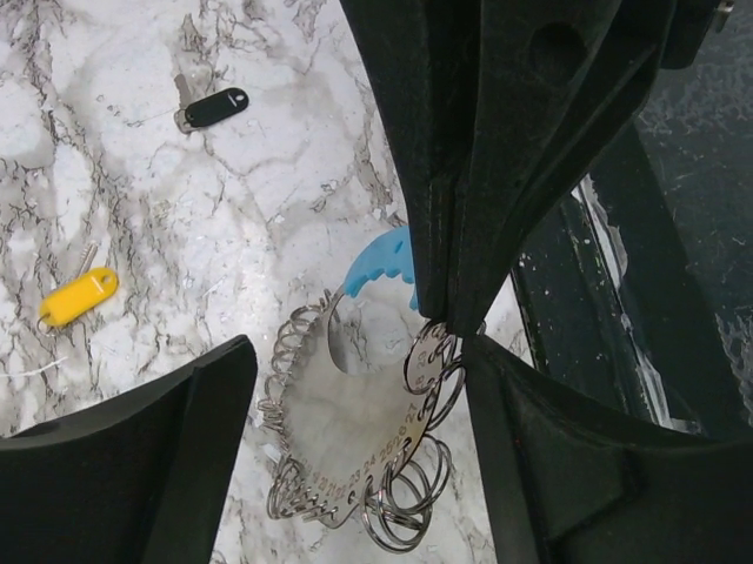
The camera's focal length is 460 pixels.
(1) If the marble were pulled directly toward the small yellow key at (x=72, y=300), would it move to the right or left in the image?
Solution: left
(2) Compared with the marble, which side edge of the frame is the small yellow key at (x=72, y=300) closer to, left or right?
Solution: left
